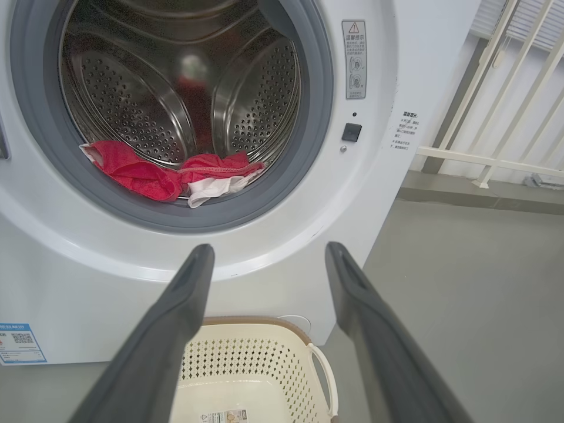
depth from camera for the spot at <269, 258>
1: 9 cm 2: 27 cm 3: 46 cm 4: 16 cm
3
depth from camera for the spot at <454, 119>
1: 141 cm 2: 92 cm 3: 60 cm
1
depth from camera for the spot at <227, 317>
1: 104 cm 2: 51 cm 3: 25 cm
2
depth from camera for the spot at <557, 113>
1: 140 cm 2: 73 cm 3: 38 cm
1
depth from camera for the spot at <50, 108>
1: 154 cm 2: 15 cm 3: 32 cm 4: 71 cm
3
